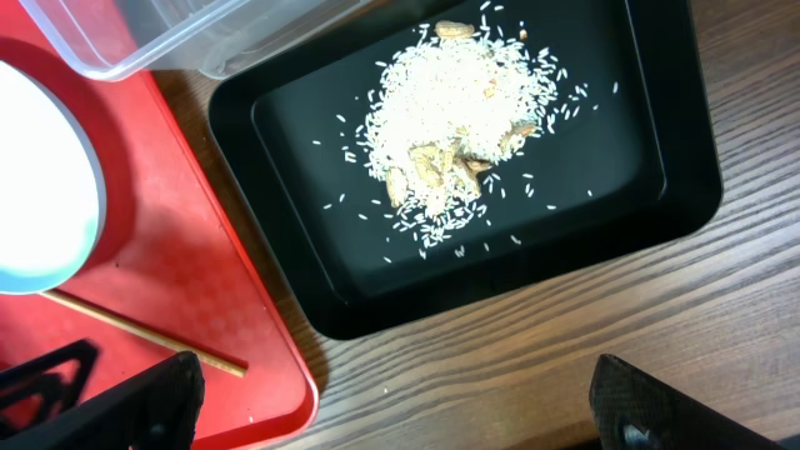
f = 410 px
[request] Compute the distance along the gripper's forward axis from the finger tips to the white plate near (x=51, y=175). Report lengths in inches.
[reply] Still 8.5 inches.
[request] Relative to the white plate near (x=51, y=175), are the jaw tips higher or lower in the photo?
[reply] In the photo, the jaw tips appear lower than the white plate near (x=51, y=175).
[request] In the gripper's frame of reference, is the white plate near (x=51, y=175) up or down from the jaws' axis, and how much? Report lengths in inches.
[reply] Move the gripper 0.8 inches down.
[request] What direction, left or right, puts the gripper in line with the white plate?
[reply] Looks like left.
